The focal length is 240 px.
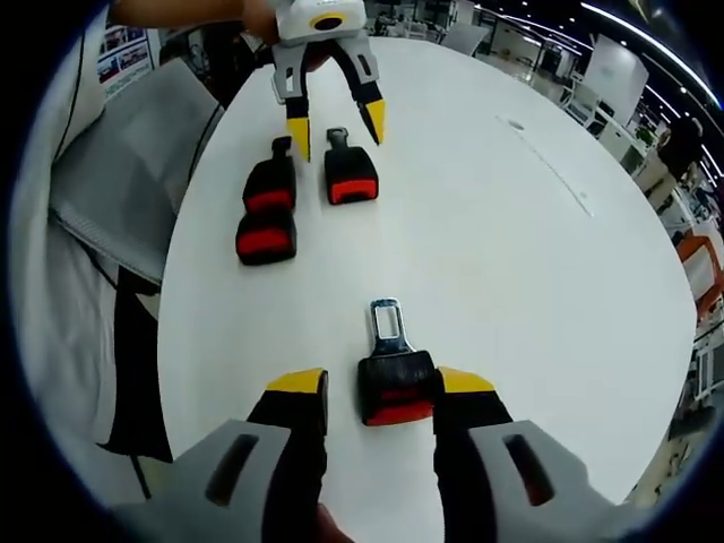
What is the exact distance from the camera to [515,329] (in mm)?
176

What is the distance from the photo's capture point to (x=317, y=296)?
185 mm

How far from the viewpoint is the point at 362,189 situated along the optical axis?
0.22 meters

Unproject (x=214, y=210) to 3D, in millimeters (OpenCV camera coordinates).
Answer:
(-177, -69, 230)

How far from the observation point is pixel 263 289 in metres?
0.19

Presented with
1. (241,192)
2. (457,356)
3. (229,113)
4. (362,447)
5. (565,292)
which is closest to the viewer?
(362,447)

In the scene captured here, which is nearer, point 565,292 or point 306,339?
point 306,339

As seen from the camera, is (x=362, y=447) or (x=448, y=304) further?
(x=448, y=304)

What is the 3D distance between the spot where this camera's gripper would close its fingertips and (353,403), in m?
0.04

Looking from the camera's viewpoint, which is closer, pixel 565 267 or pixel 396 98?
pixel 565 267

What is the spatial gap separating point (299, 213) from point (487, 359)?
0.710 ft

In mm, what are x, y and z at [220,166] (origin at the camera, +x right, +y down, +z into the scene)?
(-211, -148, 272)

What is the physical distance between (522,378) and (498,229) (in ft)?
0.51

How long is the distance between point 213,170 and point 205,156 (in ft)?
0.20

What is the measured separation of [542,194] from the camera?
27.8 centimetres

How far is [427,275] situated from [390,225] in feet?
0.20

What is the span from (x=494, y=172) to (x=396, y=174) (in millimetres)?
153

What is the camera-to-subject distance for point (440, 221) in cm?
23.1

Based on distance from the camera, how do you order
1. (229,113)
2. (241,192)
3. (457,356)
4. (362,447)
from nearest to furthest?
(362,447) → (457,356) → (241,192) → (229,113)

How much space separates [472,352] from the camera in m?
0.17

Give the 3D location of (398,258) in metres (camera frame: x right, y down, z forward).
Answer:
(0.027, -0.011, 0.206)

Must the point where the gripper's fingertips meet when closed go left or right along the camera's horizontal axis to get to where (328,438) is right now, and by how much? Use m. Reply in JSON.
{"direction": "left", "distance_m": 0.031}

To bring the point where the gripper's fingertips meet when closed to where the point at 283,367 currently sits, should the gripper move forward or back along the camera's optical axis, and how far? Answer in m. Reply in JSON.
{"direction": "forward", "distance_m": 0.030}

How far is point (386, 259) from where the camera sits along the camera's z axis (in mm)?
205

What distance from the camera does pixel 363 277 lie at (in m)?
0.20

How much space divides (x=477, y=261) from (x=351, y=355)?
142 mm

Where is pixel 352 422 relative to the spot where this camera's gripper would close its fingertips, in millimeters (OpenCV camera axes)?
(-15, 41, 14)
